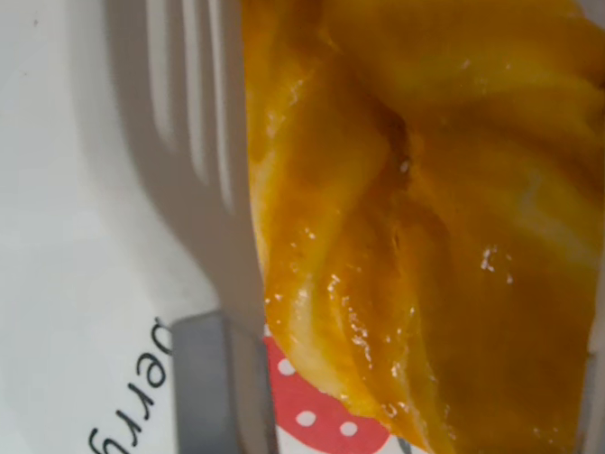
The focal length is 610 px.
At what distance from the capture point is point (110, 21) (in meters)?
0.08

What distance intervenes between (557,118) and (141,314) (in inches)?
5.38

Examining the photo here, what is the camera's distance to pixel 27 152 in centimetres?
21.5

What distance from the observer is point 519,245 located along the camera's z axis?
0.10m

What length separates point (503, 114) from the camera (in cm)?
10.7

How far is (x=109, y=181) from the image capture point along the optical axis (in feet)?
0.25

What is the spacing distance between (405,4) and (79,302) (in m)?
0.14

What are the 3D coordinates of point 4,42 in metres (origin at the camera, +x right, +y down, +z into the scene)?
(-0.086, -0.049, 0.216)

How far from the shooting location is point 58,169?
8.23 inches

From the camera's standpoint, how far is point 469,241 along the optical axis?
0.335 feet

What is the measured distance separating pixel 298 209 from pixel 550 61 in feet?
0.17

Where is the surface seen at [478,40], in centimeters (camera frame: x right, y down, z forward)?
(3.2, -3.1, 11.1)

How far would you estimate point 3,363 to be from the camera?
0.22 metres

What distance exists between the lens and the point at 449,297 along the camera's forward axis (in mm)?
102

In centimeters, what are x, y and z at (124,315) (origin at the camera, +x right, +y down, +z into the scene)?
(-5.2, 2.7, 19.8)
